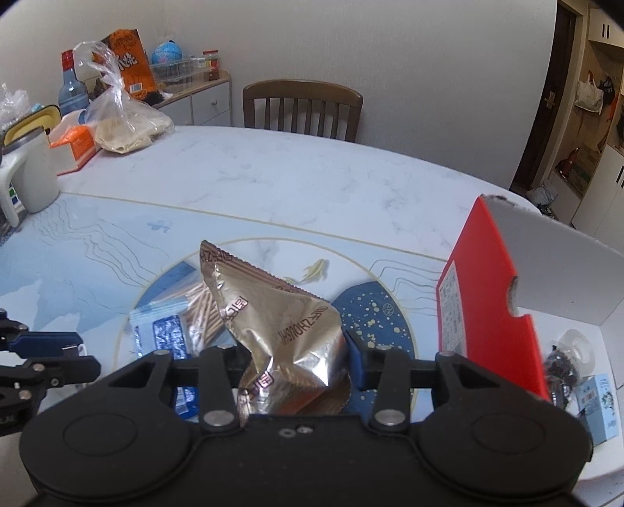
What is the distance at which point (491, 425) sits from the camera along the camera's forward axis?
0.049 meters

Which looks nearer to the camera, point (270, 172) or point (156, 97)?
point (270, 172)

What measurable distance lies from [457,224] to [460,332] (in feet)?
0.694

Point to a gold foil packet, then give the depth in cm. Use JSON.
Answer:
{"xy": [273, 312], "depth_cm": 11.3}

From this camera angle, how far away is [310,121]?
1004 mm

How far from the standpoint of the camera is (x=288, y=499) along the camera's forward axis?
0.122 ft

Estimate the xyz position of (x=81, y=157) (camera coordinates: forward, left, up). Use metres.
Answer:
(0.413, 0.439, 0.225)

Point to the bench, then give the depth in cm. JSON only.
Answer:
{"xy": [302, 87], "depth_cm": 88.7}

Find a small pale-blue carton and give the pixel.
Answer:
(597, 406)

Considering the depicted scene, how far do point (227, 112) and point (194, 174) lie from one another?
0.867 metres

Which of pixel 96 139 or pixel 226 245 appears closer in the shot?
pixel 226 245

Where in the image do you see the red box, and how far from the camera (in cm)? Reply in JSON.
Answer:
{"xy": [488, 304], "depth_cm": 15.0}

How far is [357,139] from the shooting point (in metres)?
1.050

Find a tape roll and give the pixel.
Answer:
(577, 345)

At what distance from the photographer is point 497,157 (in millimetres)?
933

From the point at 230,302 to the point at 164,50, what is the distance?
4.114ft

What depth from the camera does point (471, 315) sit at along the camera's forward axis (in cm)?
17.0

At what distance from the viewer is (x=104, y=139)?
434 mm

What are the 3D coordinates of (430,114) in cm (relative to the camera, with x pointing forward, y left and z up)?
(90.8, -47.0, 59.4)

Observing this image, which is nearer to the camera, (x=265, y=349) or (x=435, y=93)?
(x=265, y=349)

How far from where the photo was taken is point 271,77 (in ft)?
3.087

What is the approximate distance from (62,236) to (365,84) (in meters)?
1.037
